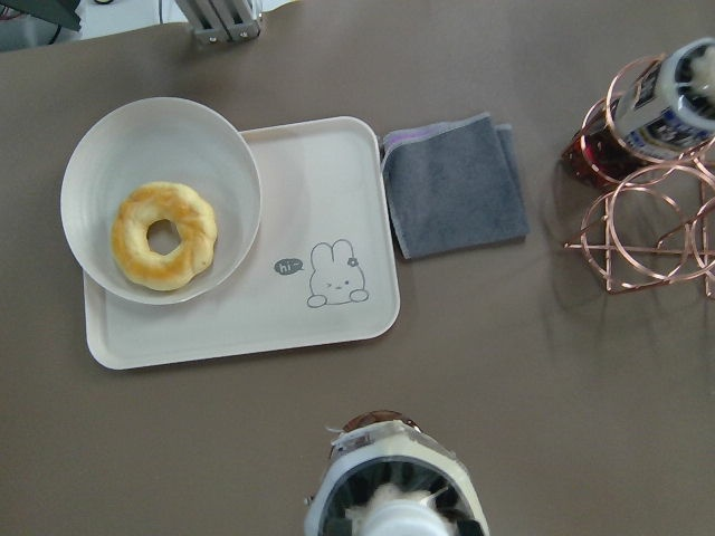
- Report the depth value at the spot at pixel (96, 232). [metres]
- 0.516 m.
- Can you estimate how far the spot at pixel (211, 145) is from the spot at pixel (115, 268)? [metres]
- 0.155 m.
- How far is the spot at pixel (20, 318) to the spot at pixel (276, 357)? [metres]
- 0.268 m.
